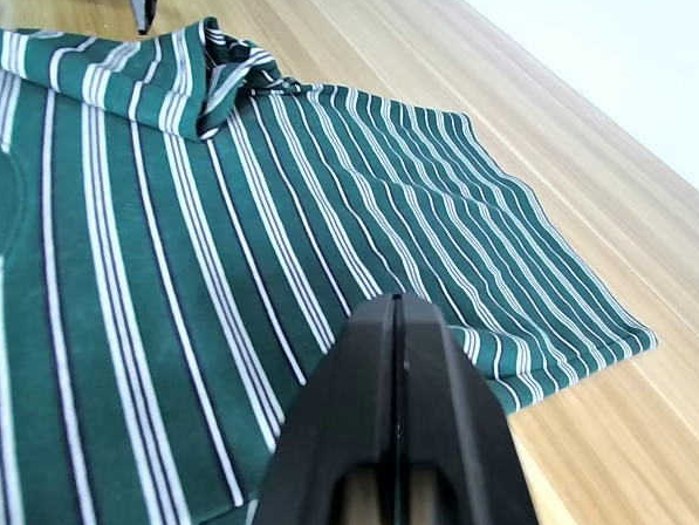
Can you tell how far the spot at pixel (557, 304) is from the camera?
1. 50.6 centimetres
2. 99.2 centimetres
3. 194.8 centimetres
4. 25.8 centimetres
4. 25.8 centimetres
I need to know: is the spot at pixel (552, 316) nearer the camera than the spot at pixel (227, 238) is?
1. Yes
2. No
2. No
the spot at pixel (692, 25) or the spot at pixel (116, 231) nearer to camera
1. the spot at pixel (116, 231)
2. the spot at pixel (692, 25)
1. the spot at pixel (116, 231)
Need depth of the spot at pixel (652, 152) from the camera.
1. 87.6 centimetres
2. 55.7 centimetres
2. 55.7 centimetres
